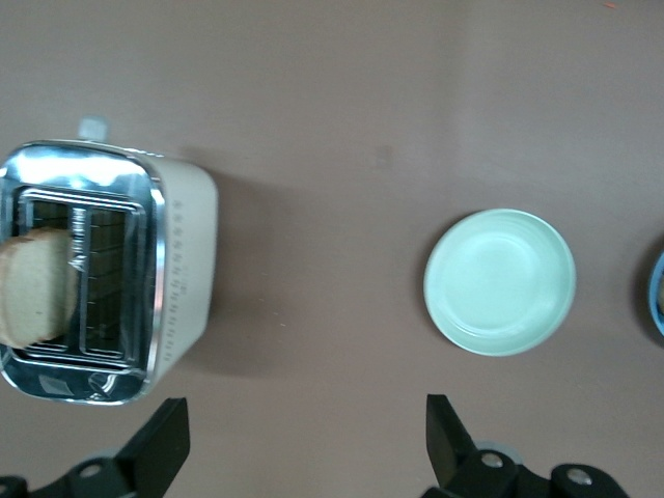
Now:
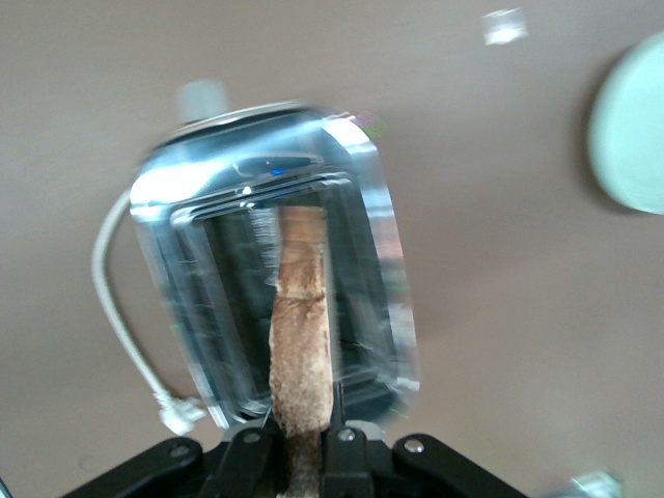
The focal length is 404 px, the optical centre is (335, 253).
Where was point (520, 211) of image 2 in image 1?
[359, 304]
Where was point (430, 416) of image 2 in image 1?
[231, 449]
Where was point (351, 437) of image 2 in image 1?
on the gripper
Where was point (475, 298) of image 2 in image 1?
[301, 362]
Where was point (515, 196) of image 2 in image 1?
[358, 291]
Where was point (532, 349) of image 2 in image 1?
[339, 428]
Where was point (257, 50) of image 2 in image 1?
[191, 108]
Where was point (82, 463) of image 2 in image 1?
out of view
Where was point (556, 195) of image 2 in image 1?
[394, 304]
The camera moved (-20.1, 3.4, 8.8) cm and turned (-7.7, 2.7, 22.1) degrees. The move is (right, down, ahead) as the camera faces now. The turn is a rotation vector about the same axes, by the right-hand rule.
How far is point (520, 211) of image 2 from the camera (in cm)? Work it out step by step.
Same point in image 1: (359, 304)
Lens distortion: small
Without the rotation = (359, 304) rotated by (7.7, -2.7, -22.1) degrees = (347, 242)
Shift in x = 347 - 520 = -173 px
Pixels from centre = 347 - 335 = 12 px
Depth = (focal length * move right - pixels from centre * move ahead) / shift = (404 * (-20.1) - 12 * 8.8) / (-173) = (-8120.4 - 105.6) / (-173) = -8226 / (-173) = 47.5 cm
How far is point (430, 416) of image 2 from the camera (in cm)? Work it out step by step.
Same point in image 1: (231, 449)
Lens distortion: small
Without the rotation = (231, 449) rotated by (7.7, -2.7, -22.1) degrees = (285, 415)
Shift in x = 285 - 430 = -145 px
Pixels from centre = 285 - 335 = -50 px
Depth = (focal length * move right - pixels from centre * move ahead) / shift = (404 * (-20.1) - (-50) * 8.8) / (-145) = (-8120.4 - (-440)) / (-145) = -7680.4 / (-145) = 53.0 cm
